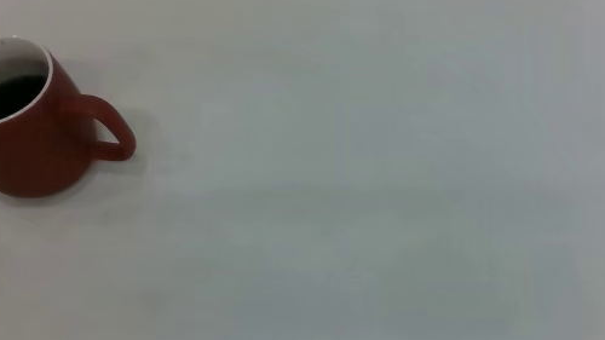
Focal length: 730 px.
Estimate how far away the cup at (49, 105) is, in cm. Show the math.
Actual size ~ 10.8 cm
Edges: (49, 52), (49, 195)
Size in the image = 195 - 52 = 143 px
Depth = focal length * actual size / size in the image = 730 * 10.8 / 143 = 55.1 cm
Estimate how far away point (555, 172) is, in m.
0.582
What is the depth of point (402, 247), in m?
0.548
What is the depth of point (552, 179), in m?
0.579
